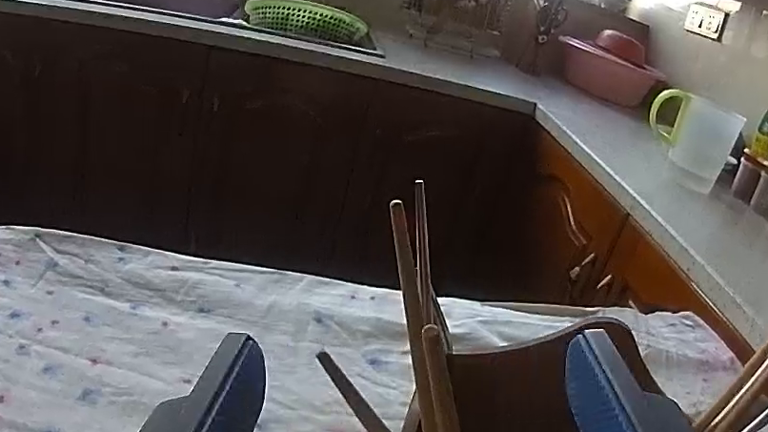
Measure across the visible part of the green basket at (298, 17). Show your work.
True size ~ 29.9 cm
Opposite edges: (244, 7), (368, 31)
Size in pixels = sqrt((368 - 244)**2 + (31 - 7)**2) = 126 px
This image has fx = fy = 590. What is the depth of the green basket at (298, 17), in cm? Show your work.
Depth = focal length * true size / size in pixels = 590 * 29.9 / 126 = 140.0 cm
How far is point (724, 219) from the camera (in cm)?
95.0
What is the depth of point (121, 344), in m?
0.396
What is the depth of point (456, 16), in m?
1.630
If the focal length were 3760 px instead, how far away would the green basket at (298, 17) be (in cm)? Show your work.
Depth = focal length * true size / size in pixels = 3760 * 29.9 / 126 = 892.3 cm
